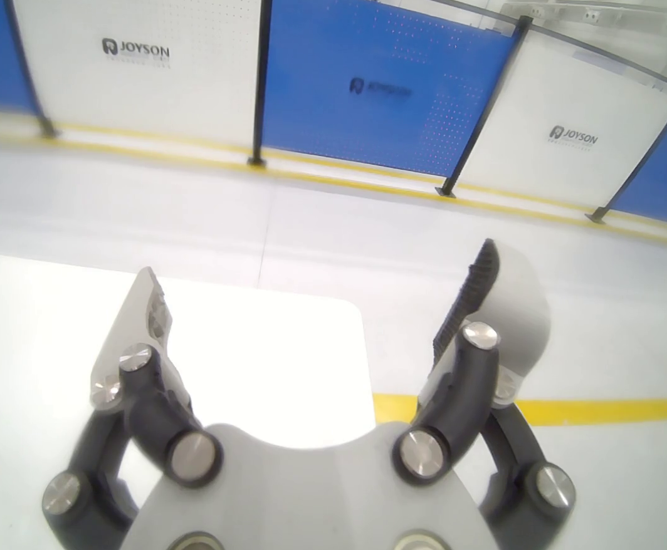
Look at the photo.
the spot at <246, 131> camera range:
76.3 inches.
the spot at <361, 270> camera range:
58.9 inches.
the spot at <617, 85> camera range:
73.1 inches.
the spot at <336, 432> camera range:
14.1 inches.
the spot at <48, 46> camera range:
58.2 inches.
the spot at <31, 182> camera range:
57.3 inches.
